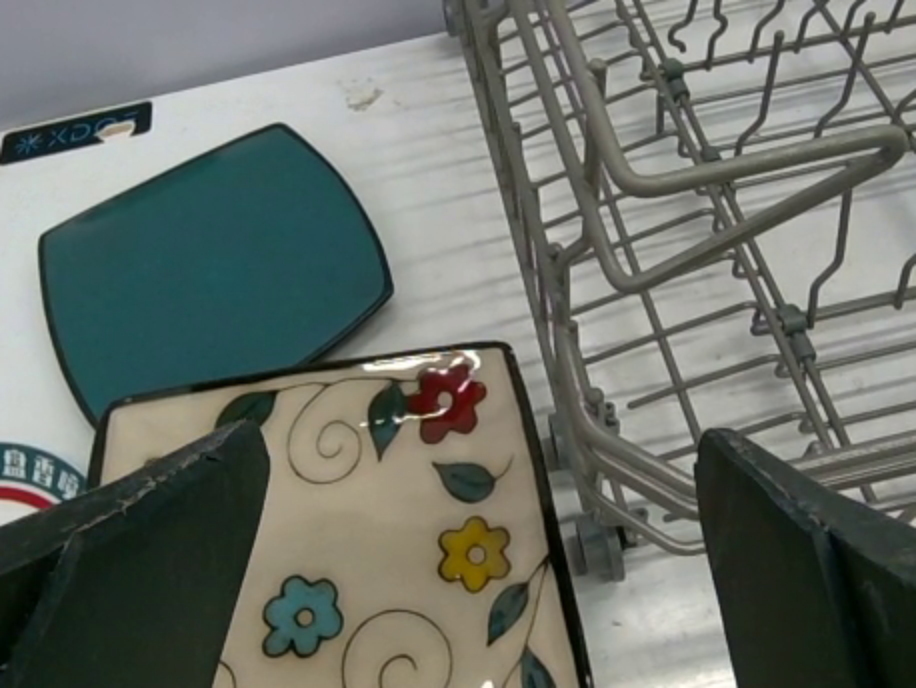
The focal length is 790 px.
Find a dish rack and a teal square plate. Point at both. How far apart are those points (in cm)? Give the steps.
Dish rack: pixel (843, 173), depth ≈ 16.4 cm
Teal square plate: pixel (233, 267), depth ≈ 45.0 cm
Offset in the image plane ≈ 22.8 cm
Depth offset = 45.0 − 16.4 = 28.6 cm
Distance = √(offset in the image plane² + depth offset²) = √(22.8² + 28.6²) = 36.6 cm
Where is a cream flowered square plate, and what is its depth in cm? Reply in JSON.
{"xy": [403, 683], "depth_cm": 32.3}
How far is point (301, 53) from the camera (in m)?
0.570
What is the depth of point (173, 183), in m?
0.487
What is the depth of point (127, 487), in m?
0.108
